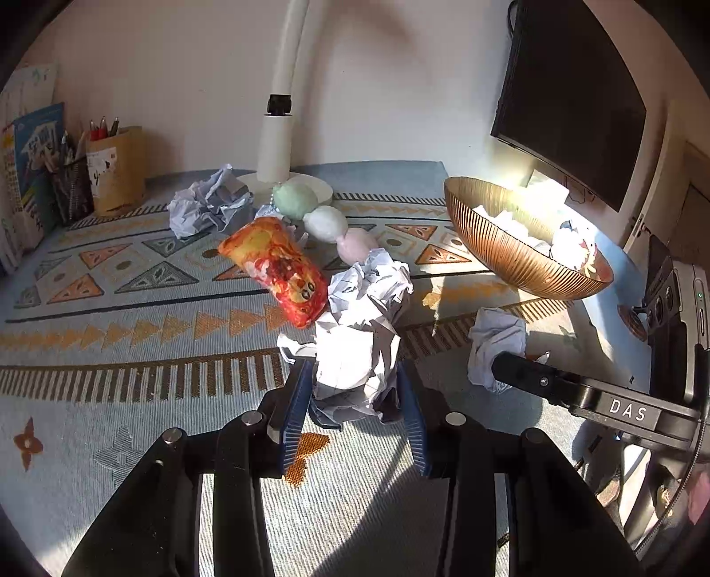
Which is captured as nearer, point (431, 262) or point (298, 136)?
point (431, 262)

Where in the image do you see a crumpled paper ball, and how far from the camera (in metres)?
[355,355], 0.108 metres

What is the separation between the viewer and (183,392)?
0.13 meters

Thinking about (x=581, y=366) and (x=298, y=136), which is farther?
(x=298, y=136)

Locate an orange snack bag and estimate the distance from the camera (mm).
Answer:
(277, 266), 173 mm

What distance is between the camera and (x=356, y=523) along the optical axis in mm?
98

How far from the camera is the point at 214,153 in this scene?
1.171 ft

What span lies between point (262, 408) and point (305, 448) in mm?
58

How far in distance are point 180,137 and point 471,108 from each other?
546mm

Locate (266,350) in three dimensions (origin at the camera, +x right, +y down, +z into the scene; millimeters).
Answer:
(-55, 35, 168)

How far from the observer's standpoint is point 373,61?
326 millimetres

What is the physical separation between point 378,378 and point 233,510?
7.6 centimetres

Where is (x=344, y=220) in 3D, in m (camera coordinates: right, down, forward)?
(-0.007, -0.069, 0.241)

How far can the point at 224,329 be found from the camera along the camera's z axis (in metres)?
0.17

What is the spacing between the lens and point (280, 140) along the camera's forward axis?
1.046 feet

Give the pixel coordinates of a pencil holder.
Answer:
(73,186)

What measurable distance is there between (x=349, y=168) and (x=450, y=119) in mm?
237

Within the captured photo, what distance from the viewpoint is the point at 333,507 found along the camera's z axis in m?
0.10

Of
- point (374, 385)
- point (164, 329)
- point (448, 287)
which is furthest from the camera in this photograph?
point (448, 287)

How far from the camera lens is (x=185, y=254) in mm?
228
